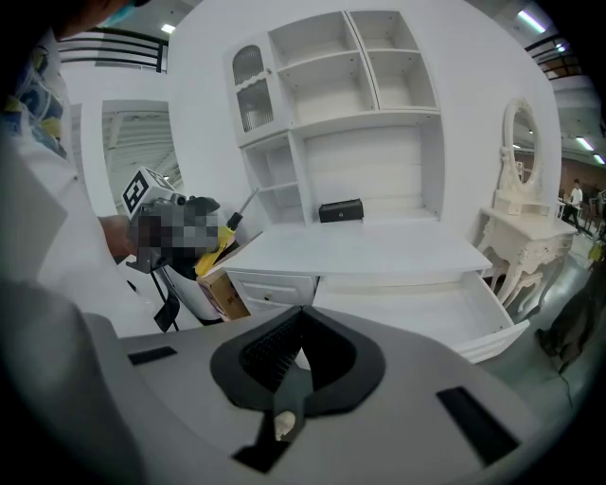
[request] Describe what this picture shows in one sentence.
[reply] A fisheye view from a gripper shows a white desk with shelves above it and an open drawer, with a person at the left holding a device and a white vanity table with a mirror to the right.
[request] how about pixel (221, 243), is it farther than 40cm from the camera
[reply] No.
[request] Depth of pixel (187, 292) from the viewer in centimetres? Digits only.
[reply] 80.9
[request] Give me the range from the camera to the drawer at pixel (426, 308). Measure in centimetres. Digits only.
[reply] 34.0
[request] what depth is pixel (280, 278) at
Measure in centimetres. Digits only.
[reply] 48.6
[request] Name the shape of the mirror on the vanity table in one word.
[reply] Oval
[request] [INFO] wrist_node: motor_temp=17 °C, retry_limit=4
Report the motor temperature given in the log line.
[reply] 17 °C
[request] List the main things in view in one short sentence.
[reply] There is a white desk with shelves and drawers, a small black box, a yellow-handled tool, a vanity table with a mirror, a gripper and people.
